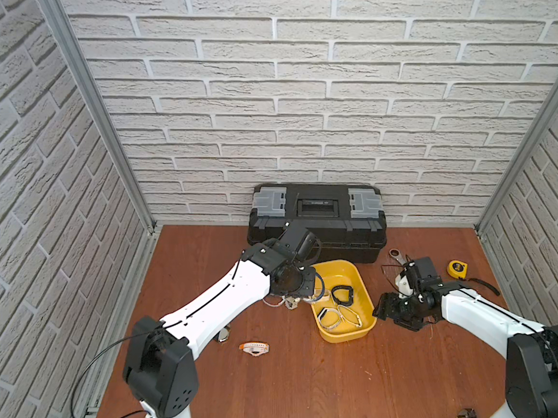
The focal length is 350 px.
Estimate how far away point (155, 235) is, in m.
1.227
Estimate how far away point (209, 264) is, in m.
1.130
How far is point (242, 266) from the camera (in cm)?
58.1
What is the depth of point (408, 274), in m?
0.787
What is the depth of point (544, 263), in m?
0.952
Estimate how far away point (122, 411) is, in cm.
84.3
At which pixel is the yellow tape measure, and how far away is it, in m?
(459, 270), 1.085 m
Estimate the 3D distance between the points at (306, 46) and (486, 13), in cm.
40.4
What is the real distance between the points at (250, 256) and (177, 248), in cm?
65.1
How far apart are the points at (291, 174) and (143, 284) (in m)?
0.574
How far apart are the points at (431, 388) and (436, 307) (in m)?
0.310
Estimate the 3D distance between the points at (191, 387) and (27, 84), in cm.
69.2
